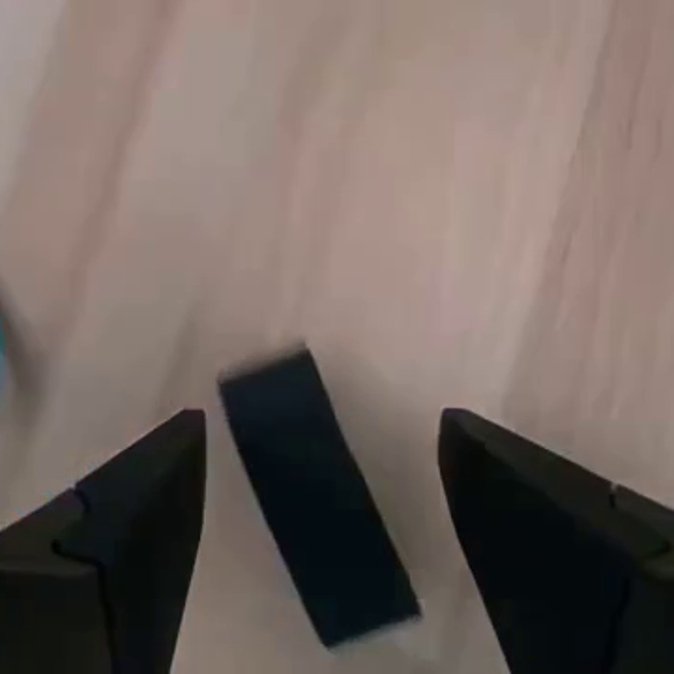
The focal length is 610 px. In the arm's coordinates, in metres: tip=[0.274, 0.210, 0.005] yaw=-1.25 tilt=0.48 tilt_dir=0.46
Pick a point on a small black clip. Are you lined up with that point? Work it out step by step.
Small black clip: pixel (313, 497)
Spot straight below the gripper: (330, 436)
Gap right in the picture: about -0.003 m
Gap up in the picture: about -0.010 m
Picture right, in the arm's axes = (cos(yaw), sin(yaw)) = (cos(-1.25), sin(-1.25)) = (0.315, -0.949)
Picture up, in the arm's axes = (-sin(yaw), cos(yaw)) = (0.949, 0.315)
Move = gap right * picture right + gap up * picture up = -0.003 * (0.315, -0.949) + (-0.010) * (0.949, 0.315) = (-0.010, 0.000) m
Goal = tip + move = (0.274, 0.210) + (-0.010, 0.000) = (0.264, 0.210) m
Distance to move = sqrt((-0.010)^2 + 0.000^2) = 0.010 m
Lined up (within 0.02 m)? 0.010 < 0.02, so yes
